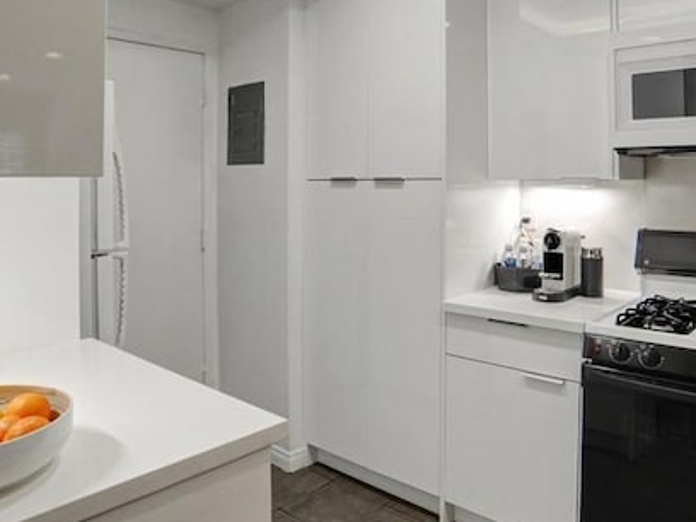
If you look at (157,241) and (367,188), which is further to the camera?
(157,241)

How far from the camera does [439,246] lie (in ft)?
8.33

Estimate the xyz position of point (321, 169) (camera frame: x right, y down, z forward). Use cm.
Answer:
(-12, -44, 301)

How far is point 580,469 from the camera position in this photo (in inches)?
85.5

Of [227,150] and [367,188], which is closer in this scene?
[367,188]

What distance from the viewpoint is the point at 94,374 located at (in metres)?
1.57

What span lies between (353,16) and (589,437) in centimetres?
198

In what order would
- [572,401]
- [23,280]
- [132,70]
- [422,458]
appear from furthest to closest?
[132,70]
[422,458]
[572,401]
[23,280]

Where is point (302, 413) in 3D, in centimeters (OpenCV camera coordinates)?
(-22, 75, 317)

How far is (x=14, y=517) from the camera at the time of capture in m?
0.94

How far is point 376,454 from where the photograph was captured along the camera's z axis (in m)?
2.86

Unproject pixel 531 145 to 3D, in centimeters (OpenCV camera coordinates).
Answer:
(75, -47, 254)

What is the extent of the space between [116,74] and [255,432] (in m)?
2.54

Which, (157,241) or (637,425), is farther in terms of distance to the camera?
(157,241)

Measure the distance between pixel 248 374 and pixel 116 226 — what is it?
1071 millimetres

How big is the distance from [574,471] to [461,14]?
5.90 ft

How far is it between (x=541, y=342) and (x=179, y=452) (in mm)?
1494

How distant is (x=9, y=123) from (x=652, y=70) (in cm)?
198

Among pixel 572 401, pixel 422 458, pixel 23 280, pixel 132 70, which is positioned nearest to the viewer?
pixel 23 280

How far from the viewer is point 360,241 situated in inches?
112

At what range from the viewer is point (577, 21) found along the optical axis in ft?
7.76

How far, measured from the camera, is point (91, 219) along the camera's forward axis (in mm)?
2757

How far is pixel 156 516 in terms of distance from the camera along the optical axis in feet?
3.58
